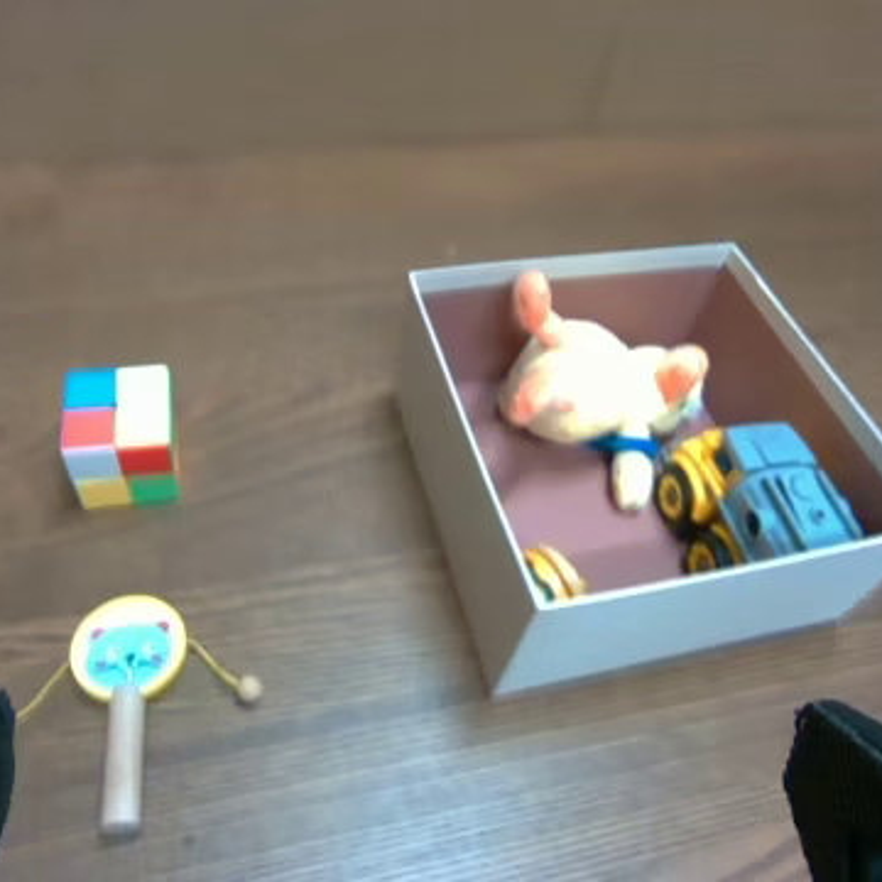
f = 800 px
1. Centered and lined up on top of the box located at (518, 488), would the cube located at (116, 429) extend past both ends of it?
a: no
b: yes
a
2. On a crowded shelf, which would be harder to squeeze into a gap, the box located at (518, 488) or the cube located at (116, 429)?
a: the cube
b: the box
b
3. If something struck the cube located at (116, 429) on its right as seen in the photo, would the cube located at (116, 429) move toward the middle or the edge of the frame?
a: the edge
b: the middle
a
